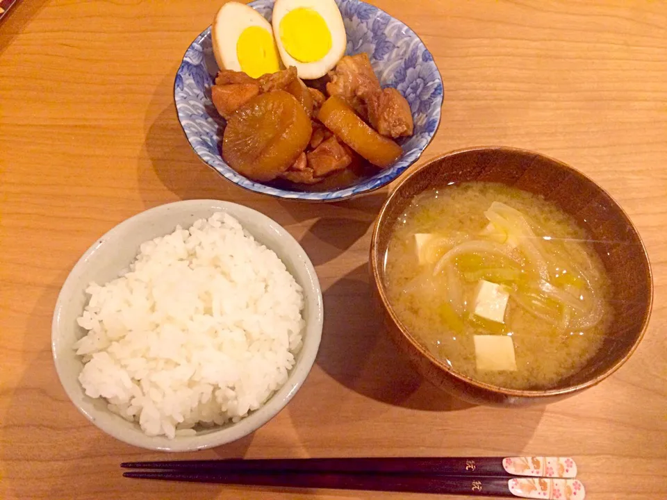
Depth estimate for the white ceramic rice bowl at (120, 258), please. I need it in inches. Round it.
Estimated at 10 inches.

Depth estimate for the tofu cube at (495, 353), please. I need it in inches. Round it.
Estimated at 9 inches.

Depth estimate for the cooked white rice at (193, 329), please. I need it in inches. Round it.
Estimated at 9 inches.

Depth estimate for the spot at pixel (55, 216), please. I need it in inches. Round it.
Estimated at 12 inches.

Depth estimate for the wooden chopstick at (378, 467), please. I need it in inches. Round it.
Estimated at 9 inches.

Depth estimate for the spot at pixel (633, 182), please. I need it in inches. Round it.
Estimated at 13 inches.

